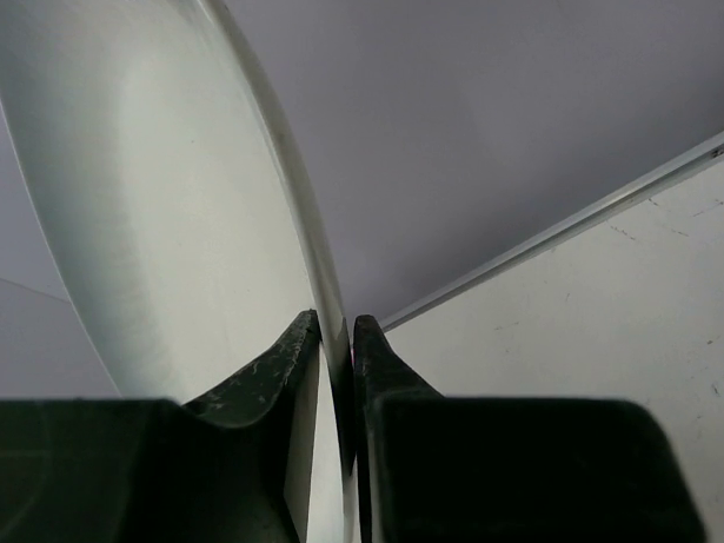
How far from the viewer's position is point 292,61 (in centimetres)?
33.9

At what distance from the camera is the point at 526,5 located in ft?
0.998

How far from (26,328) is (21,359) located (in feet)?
0.130

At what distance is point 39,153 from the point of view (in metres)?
0.190

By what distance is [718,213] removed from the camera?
312mm

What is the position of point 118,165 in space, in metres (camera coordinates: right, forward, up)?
(-0.103, 0.193, 0.045)

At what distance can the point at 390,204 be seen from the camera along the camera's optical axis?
443 mm

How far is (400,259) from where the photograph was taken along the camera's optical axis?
1.654 ft

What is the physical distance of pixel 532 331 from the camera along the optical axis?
1.261 ft

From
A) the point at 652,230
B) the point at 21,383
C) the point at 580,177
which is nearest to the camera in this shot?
the point at 652,230

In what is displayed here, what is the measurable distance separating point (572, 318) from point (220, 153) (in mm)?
305

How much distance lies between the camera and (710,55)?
0.327m

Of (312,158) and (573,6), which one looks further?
(312,158)

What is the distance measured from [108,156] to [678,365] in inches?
13.41

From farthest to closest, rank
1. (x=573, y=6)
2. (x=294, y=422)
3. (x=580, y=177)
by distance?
(x=580, y=177) > (x=573, y=6) > (x=294, y=422)

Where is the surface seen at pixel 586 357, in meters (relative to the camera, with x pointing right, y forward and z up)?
(0.165, 0.340, -0.063)

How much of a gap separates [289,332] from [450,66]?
11.20 inches

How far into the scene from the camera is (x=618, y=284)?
1.128 feet

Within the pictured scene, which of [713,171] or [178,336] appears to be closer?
[178,336]

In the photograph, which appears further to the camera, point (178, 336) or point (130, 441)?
point (178, 336)

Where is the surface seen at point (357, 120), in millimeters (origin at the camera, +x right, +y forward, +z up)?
(-4, 375, 122)

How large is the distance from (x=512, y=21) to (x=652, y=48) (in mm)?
104
